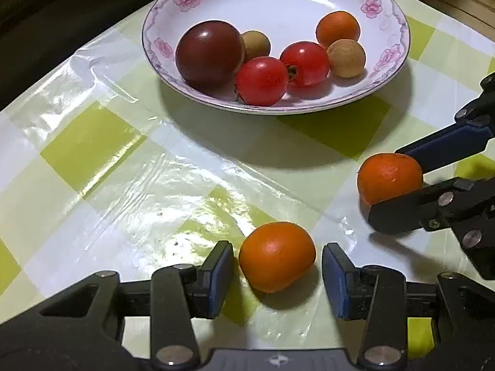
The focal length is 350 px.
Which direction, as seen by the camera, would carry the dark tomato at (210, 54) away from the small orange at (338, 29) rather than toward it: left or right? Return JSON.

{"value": "left"}

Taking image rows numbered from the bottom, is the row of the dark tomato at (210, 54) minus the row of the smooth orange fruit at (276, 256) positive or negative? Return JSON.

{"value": "positive"}

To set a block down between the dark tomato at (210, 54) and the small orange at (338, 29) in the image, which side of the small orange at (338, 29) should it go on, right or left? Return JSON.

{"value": "left"}

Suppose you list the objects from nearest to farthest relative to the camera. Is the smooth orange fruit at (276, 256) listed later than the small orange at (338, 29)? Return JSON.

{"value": "no"}

